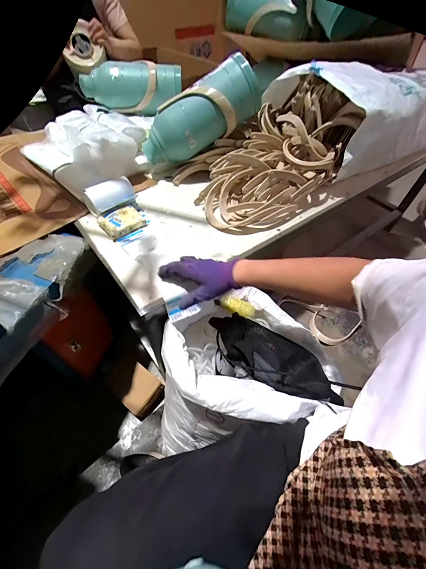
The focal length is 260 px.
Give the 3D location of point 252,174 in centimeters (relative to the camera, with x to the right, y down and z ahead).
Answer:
(11.4, -32.0, 74.0)

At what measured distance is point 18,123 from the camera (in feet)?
3.54

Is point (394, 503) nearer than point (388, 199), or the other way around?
point (394, 503)

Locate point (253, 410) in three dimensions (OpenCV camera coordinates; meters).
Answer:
(0.079, 0.242, 0.491)

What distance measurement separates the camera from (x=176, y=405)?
24.36 inches

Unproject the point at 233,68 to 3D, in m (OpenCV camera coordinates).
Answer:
(0.053, -0.548, 0.647)

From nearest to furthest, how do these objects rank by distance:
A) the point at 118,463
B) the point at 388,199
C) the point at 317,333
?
the point at 118,463
the point at 317,333
the point at 388,199

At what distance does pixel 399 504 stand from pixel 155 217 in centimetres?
68.7

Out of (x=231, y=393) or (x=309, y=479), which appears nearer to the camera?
(x=309, y=479)

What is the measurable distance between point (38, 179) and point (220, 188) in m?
0.56

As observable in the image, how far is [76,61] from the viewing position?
92.7cm

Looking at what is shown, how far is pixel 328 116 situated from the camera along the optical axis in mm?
872

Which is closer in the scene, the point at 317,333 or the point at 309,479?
the point at 309,479

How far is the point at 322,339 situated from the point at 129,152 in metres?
0.94

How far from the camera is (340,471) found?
0.23 metres

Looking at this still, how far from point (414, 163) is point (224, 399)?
119.3 centimetres

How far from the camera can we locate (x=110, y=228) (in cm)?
62.7

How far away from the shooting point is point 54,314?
1.916 feet

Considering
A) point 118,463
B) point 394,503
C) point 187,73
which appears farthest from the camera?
point 187,73

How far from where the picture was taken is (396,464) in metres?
0.18

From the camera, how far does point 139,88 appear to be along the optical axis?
88.5cm

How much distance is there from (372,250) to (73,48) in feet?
5.89

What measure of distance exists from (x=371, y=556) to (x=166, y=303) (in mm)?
441
